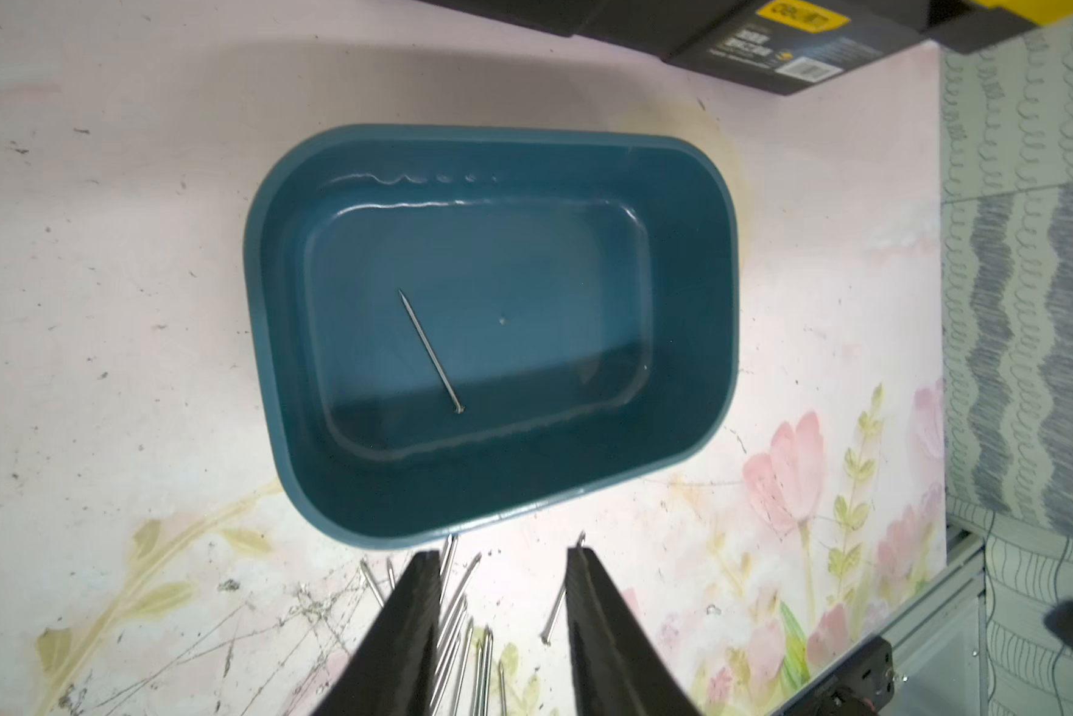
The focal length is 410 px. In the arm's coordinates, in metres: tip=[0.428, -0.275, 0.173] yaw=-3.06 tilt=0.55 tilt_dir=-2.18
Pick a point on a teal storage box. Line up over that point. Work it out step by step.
Teal storage box: at (553, 245)
Spot straight below the gripper: (407, 422)
Error right in the picture ≈ 0.093 m
Error up in the picture ≈ 0.099 m
Picture right, in the arm's axes = (cos(yaw), sin(yaw)) = (cos(-3.06), sin(-3.06)) = (-0.997, -0.082)
Picture up, in the arm's axes = (-sin(yaw), cos(yaw)) = (0.082, -0.997)
Move = error right × picture right + error up × picture up = 0.093 × (-0.997, -0.082) + 0.099 × (0.082, -0.997) = (-0.085, -0.106) m
New position = tip + move = (0.428, -0.275) + (-0.085, -0.106) = (0.343, -0.381) m
Length of the move = √((-0.085)² + (-0.106)²) = 0.136 m
Already lined up (within 0.02 m)? 0.136 ≥ 0.02, so no
